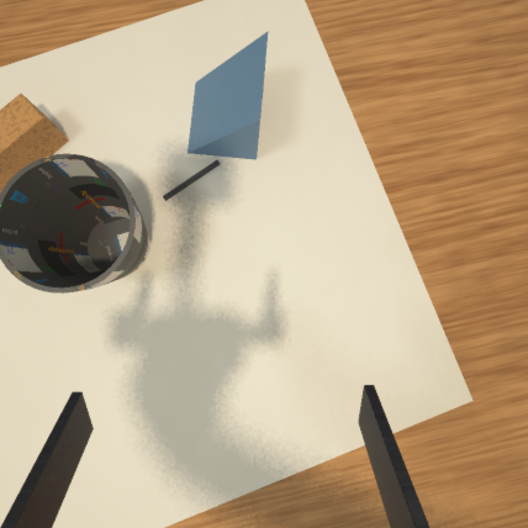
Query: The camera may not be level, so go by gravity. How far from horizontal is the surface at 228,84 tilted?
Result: 51°
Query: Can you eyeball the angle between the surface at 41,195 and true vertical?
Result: 8°
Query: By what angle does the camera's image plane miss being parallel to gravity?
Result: 84°
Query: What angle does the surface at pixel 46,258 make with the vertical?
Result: 9°
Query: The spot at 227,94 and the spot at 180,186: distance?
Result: 8 cm
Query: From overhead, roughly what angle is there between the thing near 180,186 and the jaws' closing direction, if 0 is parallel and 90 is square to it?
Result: 34°
